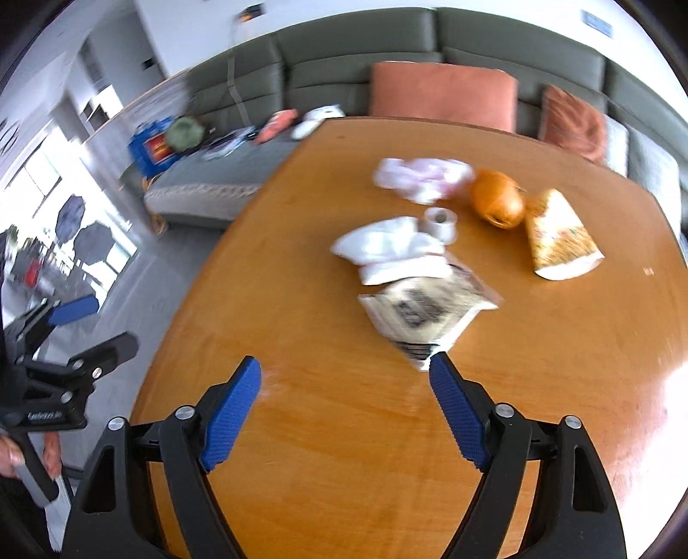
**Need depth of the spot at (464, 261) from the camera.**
around 22.1 centimetres

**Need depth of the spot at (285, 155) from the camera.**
around 88.2 centimetres

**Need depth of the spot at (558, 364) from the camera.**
around 15.4 centimetres

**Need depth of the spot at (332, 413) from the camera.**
around 17.6 centimetres

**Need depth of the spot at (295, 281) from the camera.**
around 24.3 centimetres

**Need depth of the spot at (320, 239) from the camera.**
around 26.6 centimetres

